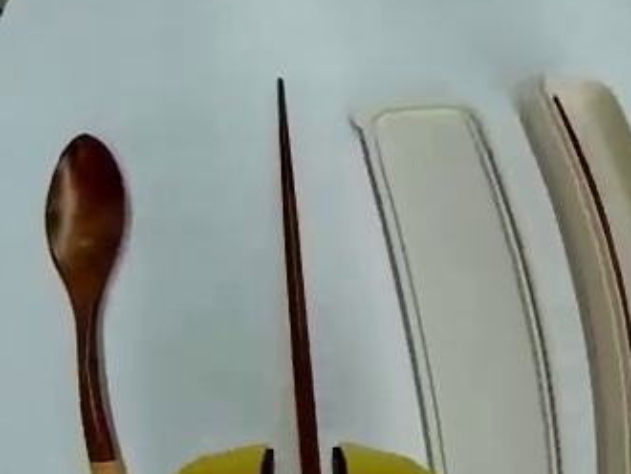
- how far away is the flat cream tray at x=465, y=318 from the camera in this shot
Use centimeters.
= 14.5
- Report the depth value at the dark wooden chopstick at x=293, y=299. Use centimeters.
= 14.6
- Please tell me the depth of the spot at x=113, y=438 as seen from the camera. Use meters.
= 0.124
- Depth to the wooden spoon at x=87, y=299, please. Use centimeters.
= 13.8
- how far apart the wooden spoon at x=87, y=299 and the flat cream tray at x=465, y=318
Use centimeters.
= 14.6
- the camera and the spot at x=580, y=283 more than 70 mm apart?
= yes
